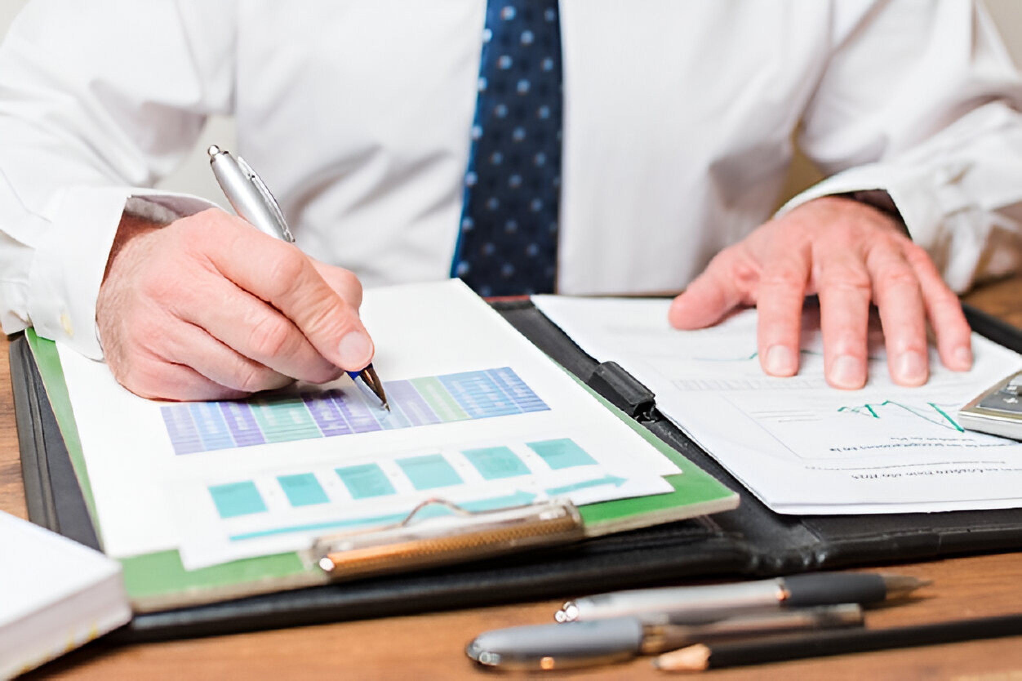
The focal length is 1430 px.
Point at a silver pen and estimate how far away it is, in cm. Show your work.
Position in the image: (640, 637)
Endpoints: (465, 653), (860, 613)
Apparent size = sqrt((860 - 465)^2 + (653 - 613)^2) = 397 px
Actual size ≈ 13.3 cm
Depth = focal length * actual size / apparent size = 1430 * 13.3 / 397 = 47.9 cm
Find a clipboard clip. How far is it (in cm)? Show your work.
Position in the image: (447, 537)
Endpoints: (312, 559), (580, 519)
Apparent size = sqrt((580 - 312)^2 + (559 - 519)^2) = 271 px
Actual size ≈ 9.4 cm
Depth = focal length * actual size / apparent size = 1430 * 9.4 / 271 = 49.6 cm
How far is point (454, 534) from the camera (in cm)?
49.7
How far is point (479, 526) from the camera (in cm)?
50.1
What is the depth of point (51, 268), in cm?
72.9
